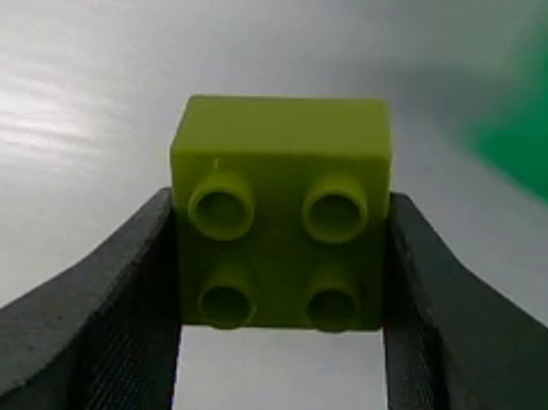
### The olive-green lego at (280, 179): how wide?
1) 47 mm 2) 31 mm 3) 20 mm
2

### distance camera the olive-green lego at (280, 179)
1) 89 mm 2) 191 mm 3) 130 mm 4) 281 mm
3

